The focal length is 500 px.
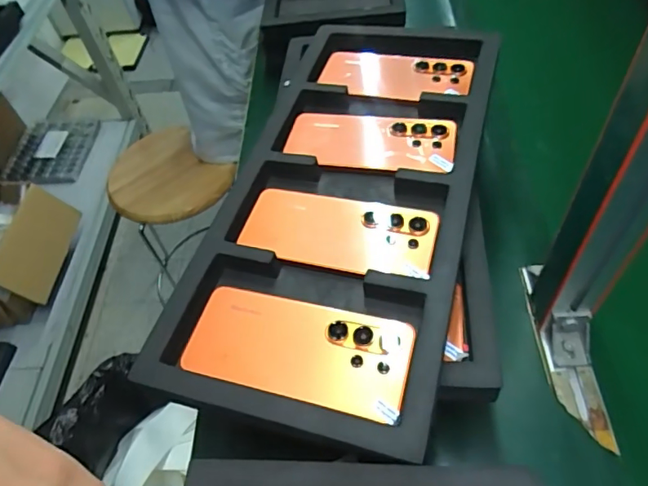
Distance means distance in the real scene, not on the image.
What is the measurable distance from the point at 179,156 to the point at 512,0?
2.515ft

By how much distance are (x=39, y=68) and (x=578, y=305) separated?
2.076 meters

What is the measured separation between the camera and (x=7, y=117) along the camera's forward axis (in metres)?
1.531

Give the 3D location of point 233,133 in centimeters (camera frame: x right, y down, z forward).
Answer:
(-19.4, -23.5, 107.8)

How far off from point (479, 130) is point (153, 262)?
3.908 feet

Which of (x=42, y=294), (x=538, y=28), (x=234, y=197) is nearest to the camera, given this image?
(x=234, y=197)

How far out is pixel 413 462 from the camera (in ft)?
1.032

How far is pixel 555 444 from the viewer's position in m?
0.446

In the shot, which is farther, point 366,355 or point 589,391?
point 589,391

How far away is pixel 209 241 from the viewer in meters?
0.438

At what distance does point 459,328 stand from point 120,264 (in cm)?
126.9

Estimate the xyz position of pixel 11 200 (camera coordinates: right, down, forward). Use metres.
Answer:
(-0.783, -0.107, 1.262)

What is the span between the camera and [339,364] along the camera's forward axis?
369 millimetres

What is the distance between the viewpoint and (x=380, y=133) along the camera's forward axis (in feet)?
1.686

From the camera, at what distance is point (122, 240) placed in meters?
1.502

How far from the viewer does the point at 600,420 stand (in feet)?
1.512

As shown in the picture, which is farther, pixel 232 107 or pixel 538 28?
pixel 538 28

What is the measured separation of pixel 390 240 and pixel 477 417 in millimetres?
157

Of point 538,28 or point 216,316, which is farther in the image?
point 538,28

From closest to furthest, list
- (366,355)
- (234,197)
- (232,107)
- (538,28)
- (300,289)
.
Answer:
(366,355), (300,289), (234,197), (232,107), (538,28)

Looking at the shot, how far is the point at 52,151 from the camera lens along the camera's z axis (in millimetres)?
1573

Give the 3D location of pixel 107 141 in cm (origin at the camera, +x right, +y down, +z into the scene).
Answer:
(-68.6, -32.2, 159.6)

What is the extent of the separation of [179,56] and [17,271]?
686 mm
